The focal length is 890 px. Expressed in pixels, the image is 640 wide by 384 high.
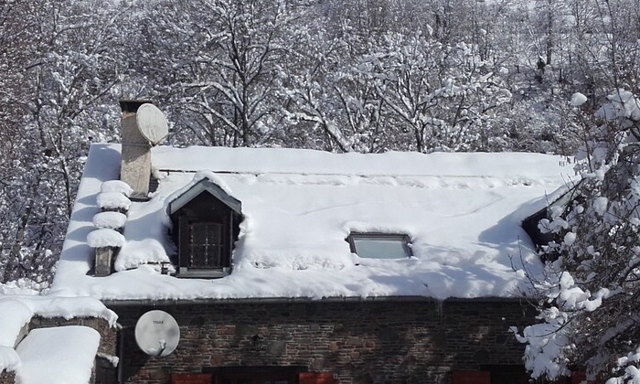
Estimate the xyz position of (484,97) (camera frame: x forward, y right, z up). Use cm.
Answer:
(2442, 449, 259)

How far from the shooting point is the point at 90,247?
1252 cm

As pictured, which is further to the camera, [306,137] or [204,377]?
[306,137]

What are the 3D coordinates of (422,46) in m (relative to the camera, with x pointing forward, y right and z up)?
(25.07, 2.88, 4.07)

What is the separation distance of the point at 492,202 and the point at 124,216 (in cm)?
570

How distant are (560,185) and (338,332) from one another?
4.82 meters

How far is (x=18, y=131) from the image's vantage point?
22.4 m

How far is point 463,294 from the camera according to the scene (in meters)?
11.8

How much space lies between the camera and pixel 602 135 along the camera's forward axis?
9.69 meters

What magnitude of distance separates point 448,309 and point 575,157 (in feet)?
10.8

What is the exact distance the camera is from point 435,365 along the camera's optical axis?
12.0 metres

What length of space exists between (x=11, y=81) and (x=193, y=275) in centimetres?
973

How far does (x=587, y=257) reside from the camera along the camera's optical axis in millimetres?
9600

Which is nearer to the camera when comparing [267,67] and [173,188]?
[173,188]

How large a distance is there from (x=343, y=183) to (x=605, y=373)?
536cm

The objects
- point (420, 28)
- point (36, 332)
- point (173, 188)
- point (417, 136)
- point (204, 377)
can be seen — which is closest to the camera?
point (36, 332)

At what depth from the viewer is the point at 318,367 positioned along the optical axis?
11889mm

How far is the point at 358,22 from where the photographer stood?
103 feet

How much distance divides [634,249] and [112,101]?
1798 centimetres

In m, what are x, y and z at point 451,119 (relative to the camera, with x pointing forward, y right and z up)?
(24.15, 3.55, 1.96)

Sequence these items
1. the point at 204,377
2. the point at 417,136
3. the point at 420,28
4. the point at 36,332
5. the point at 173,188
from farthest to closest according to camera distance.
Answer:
the point at 420,28, the point at 417,136, the point at 173,188, the point at 204,377, the point at 36,332

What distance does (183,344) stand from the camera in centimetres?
1183

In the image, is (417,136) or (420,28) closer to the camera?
(417,136)
